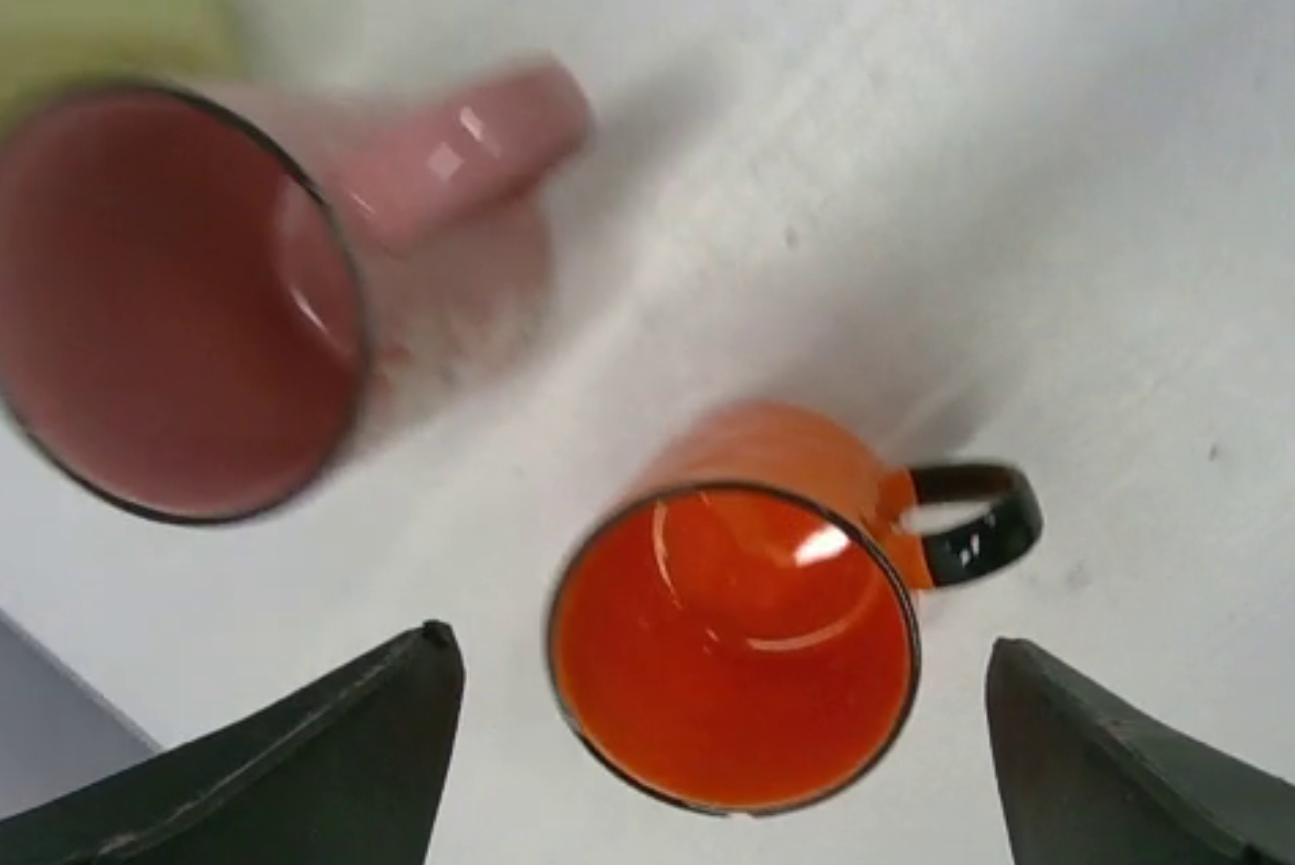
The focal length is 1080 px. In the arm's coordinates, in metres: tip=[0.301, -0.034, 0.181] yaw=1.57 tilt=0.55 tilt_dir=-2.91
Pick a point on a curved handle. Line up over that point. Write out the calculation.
Curved handle: pixel (481, 143)
Where the gripper would land: (794, 469)
Gap right in the image: about -0.058 m
Gap up in the image: about 0.068 m
Image right, in the arm's axes = (cos(yaw), sin(yaw)) = (cos(1.57), sin(1.57)) = (0.001, 1.000)
Image up, in the arm's axes = (-sin(yaw), cos(yaw)) = (-1.000, 0.001)
Move = gap right * image right + gap up * image up = -0.058 * (0.001, 1.000) + 0.068 * (-1.000, 0.001) = (-0.068, -0.058) m
New position = tip + move = (0.301, -0.034) + (-0.068, -0.058) = (0.233, -0.092) m
Length of the move = sqrt((-0.068)^2 + (-0.058)^2) = 0.089 m
Lined up already (within 0.02 m)? 0.089 >= 0.02, so no
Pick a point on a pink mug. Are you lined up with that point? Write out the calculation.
Pink mug: pixel (222, 279)
Where the gripper would land: (794, 469)
Gap right in the image: about -0.150 m
Gap up in the image: about 0.035 m
Image right, in the arm's axes = (cos(yaw), sin(yaw)) = (cos(1.57), sin(1.57)) = (0.001, 1.000)
Image up, in the arm's axes = (-sin(yaw), cos(yaw)) = (-1.000, 0.001)
Move = gap right * image right + gap up * image up = -0.150 * (0.001, 1.000) + 0.035 * (-1.000, 0.001) = (-0.035, -0.150) m
New position = tip + move = (0.301, -0.034) + (-0.035, -0.150) = (0.266, -0.184) m
Length of the move = sqrt((-0.035)^2 + (-0.150)^2) = 0.154 m
Lined up (within 0.02 m)? 0.154 >= 0.02, so no
